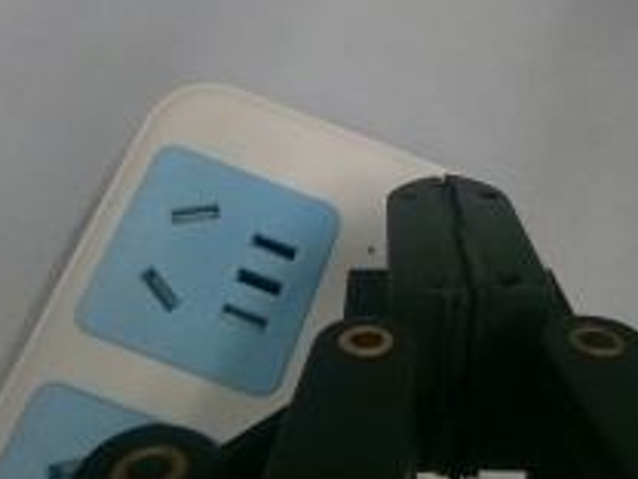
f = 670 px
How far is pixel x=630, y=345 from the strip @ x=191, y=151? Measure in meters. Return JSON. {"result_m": 0.080}
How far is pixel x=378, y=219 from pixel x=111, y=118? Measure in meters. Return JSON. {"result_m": 0.070}
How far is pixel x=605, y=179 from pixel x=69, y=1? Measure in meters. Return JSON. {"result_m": 0.134}
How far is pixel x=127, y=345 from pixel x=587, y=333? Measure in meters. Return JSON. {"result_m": 0.072}
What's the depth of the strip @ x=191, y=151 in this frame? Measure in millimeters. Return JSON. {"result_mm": 119}
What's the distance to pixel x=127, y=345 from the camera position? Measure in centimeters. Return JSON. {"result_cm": 11.0}
